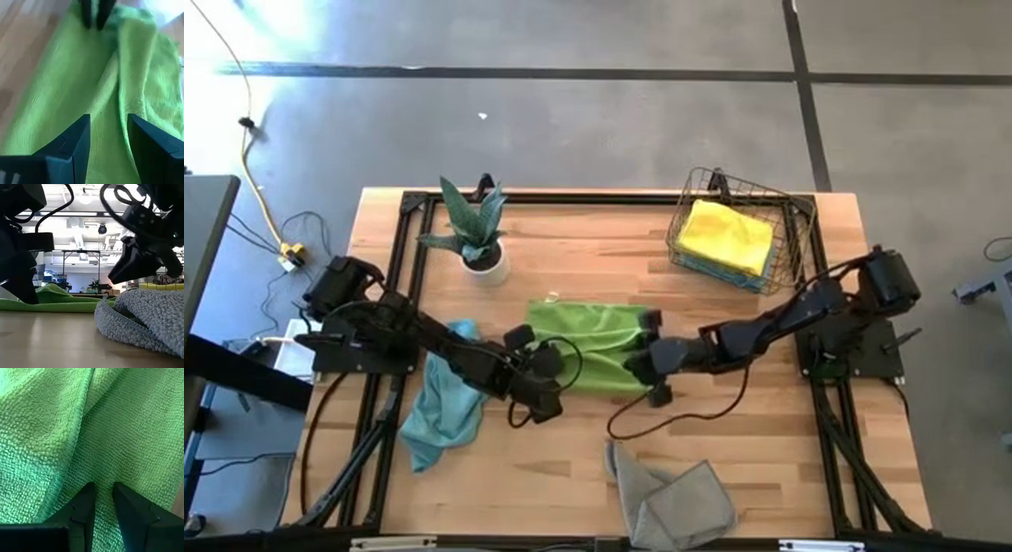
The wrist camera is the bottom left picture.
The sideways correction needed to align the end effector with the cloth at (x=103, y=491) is 0.3 centimeters left.
